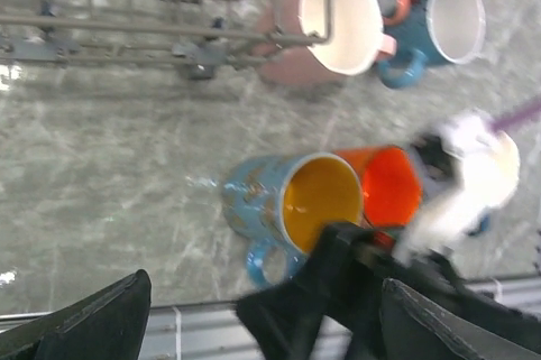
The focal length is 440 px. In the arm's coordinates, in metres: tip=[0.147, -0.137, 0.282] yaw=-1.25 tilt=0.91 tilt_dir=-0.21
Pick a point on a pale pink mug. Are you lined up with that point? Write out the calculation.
Pale pink mug: pixel (357, 43)
Where the gripper would land if lowered vertically: (105, 216)
Error right in the picture ≈ 0.190 m
Error up in the picture ≈ 0.150 m
Picture right, in the arm's axes = (cos(yaw), sin(yaw)) = (cos(-1.25), sin(-1.25)) = (0.315, -0.949)
Picture up, in the arm's axes = (-sin(yaw), cos(yaw)) = (0.949, 0.315)
Move = error right × picture right + error up × picture up = 0.190 × (0.315, -0.949) + 0.150 × (0.949, 0.315) = (0.202, -0.133) m
Goal = tip + move = (0.147, -0.137) + (0.202, -0.133) = (0.349, -0.270) m
Length of the move = √(0.202² + (-0.133)²) = 0.242 m
Lined up (within 0.02 m)? 0.242 ≥ 0.02, so no
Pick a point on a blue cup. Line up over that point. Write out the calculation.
Blue cup: pixel (442, 31)
Where the gripper would land if lowered vertically: (105, 216)
Error right in the picture ≈ 0.326 m
Error up in the picture ≈ 0.187 m
Picture right, in the arm's axes = (cos(yaw), sin(yaw)) = (cos(-1.25), sin(-1.25)) = (0.315, -0.949)
Picture up, in the arm's axes = (-sin(yaw), cos(yaw)) = (0.949, 0.315)
Move = error right × picture right + error up × picture up = 0.326 × (0.315, -0.949) + 0.187 × (0.949, 0.315) = (0.280, -0.250) m
Goal = tip + move = (0.147, -0.137) + (0.280, -0.250) = (0.427, -0.387) m
Length of the move = √(0.280² + (-0.250)²) = 0.375 m
Lined up to begin with (within 0.02 m)? 0.375 ≥ 0.02, so no
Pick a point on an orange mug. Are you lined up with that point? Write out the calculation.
Orange mug: pixel (392, 191)
Where the gripper would land if lowered vertically: (105, 216)
Error right in the picture ≈ 0.287 m
Error up in the picture ≈ 0.021 m
Picture right, in the arm's axes = (cos(yaw), sin(yaw)) = (cos(-1.25), sin(-1.25)) = (0.315, -0.949)
Picture up, in the arm's axes = (-sin(yaw), cos(yaw)) = (0.949, 0.315)
Move = error right × picture right + error up × picture up = 0.287 × (0.315, -0.949) + 0.021 × (0.949, 0.315) = (0.110, -0.266) m
Goal = tip + move = (0.147, -0.137) + (0.110, -0.266) = (0.257, -0.403) m
Length of the move = √(0.110² + (-0.266)²) = 0.288 m
Lined up (within 0.02 m)? 0.288 ≥ 0.02, so no
